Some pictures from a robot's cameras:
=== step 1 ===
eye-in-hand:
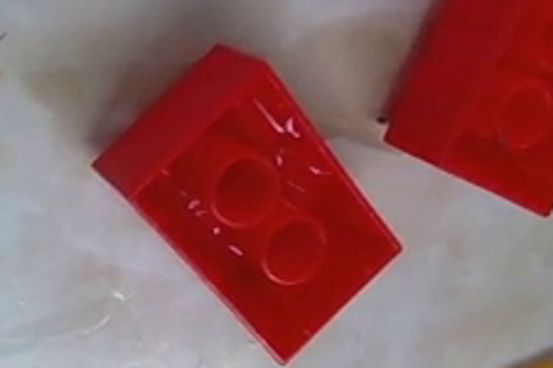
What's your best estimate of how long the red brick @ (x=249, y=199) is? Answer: 5.1 cm.
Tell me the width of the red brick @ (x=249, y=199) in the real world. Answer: 3.1 cm.
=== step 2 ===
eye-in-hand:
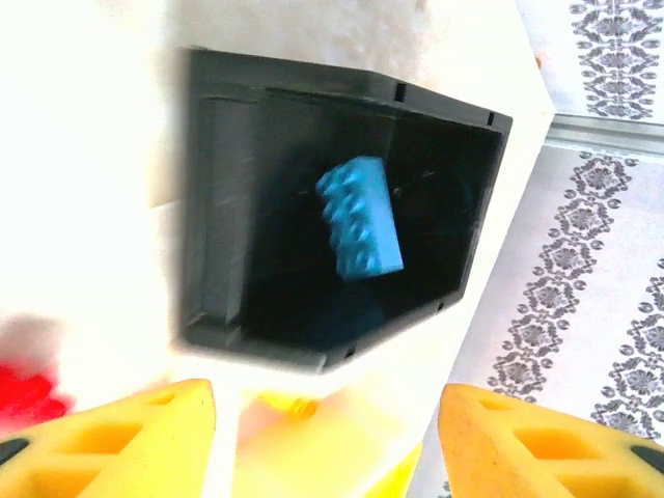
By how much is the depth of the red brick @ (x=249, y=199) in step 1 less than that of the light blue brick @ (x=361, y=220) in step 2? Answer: 6.0 cm.
